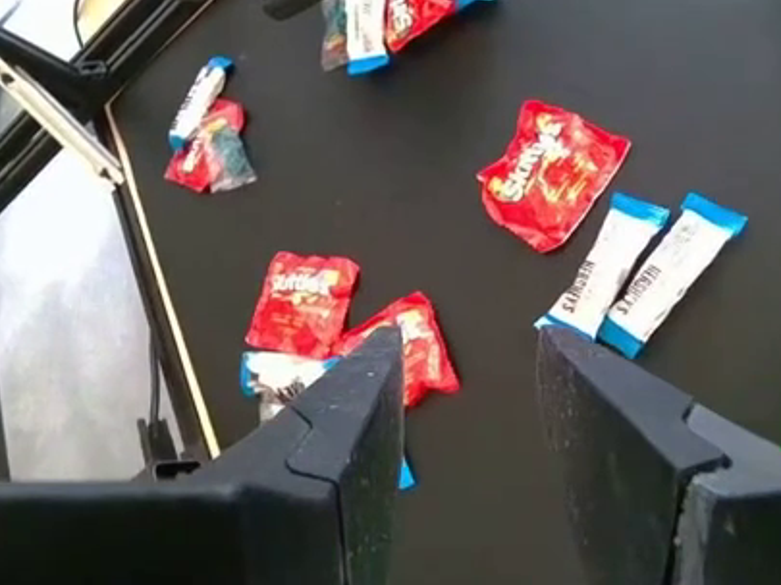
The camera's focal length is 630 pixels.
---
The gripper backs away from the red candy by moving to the left.
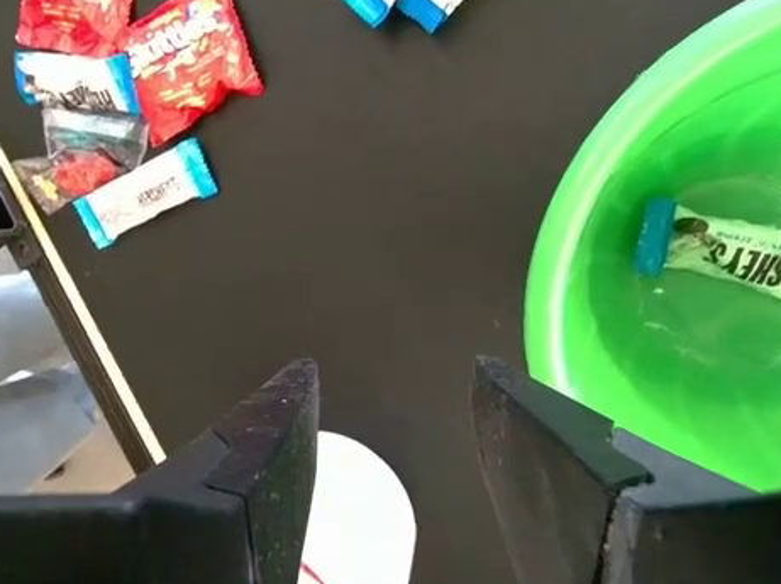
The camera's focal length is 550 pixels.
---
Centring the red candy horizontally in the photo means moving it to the right.
